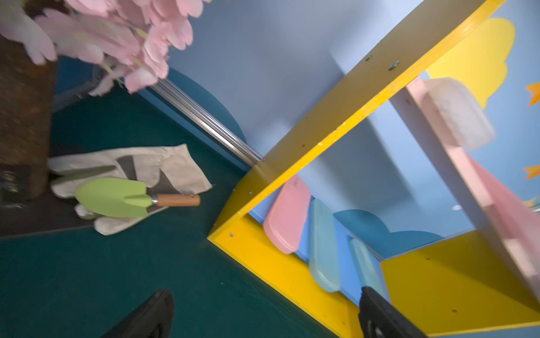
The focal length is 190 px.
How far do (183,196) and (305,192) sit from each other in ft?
0.870

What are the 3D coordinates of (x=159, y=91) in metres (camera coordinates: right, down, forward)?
(-0.260, -0.209, 0.458)

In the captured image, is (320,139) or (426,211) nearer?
(320,139)

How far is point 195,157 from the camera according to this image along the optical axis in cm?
49.1

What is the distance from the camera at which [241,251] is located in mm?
433

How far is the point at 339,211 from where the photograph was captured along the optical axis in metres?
0.707

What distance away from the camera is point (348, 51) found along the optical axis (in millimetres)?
406

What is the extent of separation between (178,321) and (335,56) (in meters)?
0.559

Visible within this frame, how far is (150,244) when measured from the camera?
1.075 feet

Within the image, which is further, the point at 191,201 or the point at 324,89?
the point at 324,89

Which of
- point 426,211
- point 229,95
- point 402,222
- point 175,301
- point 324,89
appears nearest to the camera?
point 175,301

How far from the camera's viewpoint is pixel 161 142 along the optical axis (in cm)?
44.5

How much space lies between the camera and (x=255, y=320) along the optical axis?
15.12 inches

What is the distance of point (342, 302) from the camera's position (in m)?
0.583

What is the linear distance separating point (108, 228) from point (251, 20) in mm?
449

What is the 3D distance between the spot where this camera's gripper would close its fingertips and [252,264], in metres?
0.364

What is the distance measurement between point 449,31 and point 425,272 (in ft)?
1.821

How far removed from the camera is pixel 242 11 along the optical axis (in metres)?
0.386

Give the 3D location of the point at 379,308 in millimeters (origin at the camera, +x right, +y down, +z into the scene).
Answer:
(44, 45, 72)

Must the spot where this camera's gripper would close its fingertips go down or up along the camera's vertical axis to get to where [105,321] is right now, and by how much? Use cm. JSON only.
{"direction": "down", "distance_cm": 11.9}

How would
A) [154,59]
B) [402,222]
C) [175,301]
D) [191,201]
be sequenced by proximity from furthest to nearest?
[402,222] > [191,201] > [175,301] > [154,59]

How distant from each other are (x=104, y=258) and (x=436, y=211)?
916 mm

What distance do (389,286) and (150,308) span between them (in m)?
0.664

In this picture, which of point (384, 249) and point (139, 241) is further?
point (384, 249)

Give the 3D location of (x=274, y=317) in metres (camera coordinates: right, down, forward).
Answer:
(0.019, 0.274, 0.416)

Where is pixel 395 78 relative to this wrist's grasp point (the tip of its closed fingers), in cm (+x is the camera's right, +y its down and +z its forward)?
(12.9, -14.9, 9.4)

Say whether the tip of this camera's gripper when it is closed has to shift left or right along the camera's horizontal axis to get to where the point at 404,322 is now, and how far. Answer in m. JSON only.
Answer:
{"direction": "right", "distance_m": 0.048}
